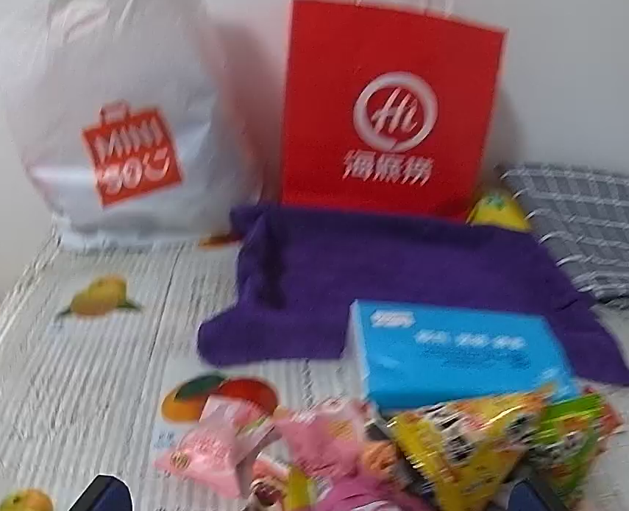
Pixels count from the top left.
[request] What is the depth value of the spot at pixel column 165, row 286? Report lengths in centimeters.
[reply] 41.6 cm.
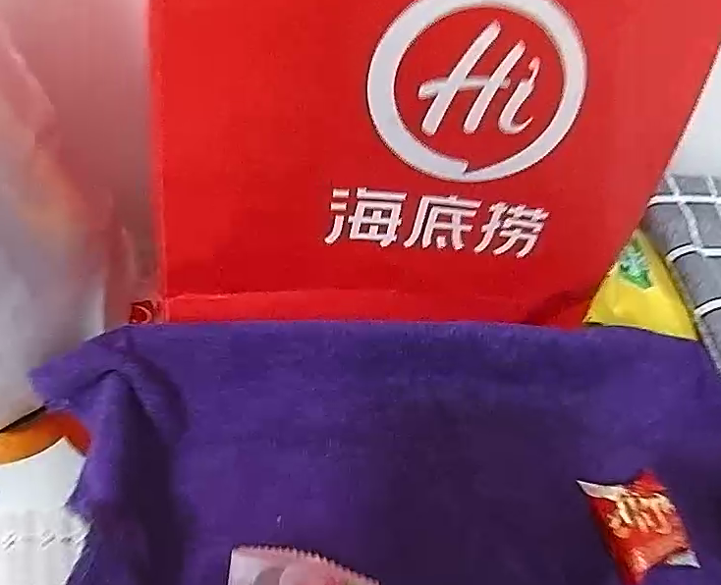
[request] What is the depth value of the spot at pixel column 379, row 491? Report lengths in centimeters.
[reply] 24.1 cm.
